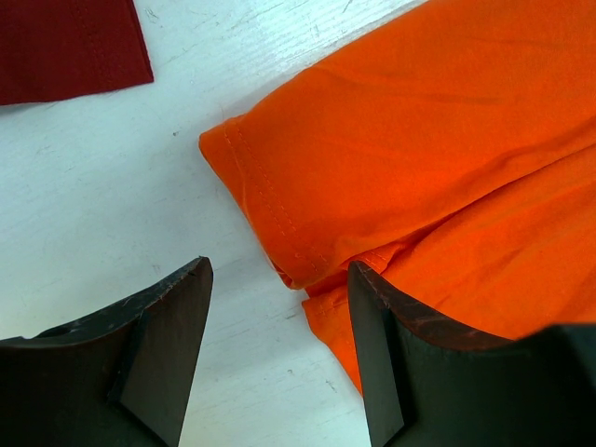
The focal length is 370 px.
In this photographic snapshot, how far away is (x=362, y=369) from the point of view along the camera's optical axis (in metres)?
0.117

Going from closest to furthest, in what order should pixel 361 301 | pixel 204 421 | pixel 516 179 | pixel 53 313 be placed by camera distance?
pixel 361 301 < pixel 516 179 < pixel 53 313 < pixel 204 421

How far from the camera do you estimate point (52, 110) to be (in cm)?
17.3

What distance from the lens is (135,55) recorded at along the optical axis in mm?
164

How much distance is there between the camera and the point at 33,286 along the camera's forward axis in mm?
205

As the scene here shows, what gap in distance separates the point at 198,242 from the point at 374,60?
0.414ft

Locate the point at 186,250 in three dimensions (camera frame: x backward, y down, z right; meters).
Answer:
(-0.200, 0.013, -0.057)

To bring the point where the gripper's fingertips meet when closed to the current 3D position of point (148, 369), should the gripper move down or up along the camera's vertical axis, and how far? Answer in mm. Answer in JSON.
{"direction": "down", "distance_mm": 18}

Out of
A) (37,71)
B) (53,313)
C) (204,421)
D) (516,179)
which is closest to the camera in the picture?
(37,71)

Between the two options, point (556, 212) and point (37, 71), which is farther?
point (556, 212)

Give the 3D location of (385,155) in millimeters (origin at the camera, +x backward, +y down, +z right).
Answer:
(-182, -36, 47)

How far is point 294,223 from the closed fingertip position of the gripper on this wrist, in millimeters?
44

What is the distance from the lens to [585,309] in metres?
0.213

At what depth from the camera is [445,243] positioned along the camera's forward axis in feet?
0.635

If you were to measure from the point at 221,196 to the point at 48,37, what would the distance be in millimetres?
102

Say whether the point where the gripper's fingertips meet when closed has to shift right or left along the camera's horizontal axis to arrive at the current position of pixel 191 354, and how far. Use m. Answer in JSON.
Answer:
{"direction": "left", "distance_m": 0.029}

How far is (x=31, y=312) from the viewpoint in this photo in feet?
0.693

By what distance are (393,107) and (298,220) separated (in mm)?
71

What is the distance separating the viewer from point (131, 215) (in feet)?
0.632

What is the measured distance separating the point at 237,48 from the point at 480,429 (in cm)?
16.8

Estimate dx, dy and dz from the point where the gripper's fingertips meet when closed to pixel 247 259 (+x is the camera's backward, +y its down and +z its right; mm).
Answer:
(-54, 1, -19)

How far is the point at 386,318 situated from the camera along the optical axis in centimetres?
8.8

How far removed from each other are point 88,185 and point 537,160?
229mm

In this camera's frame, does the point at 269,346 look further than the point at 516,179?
Yes

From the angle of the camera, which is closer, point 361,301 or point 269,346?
point 361,301

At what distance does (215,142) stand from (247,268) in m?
0.072

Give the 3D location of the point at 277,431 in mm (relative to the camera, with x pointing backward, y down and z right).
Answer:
(-249, 140, -10)
